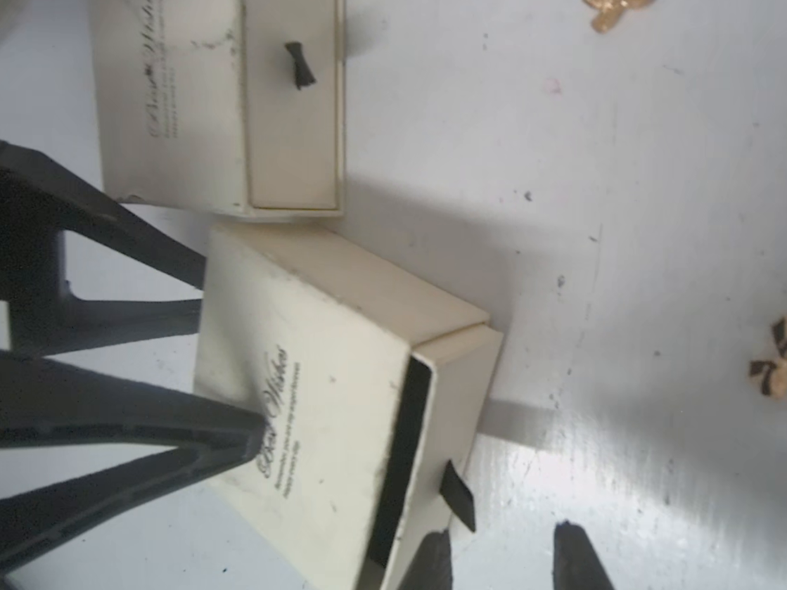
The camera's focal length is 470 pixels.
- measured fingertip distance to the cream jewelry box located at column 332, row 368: 5.1 centimetres
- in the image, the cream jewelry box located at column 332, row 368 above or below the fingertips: above
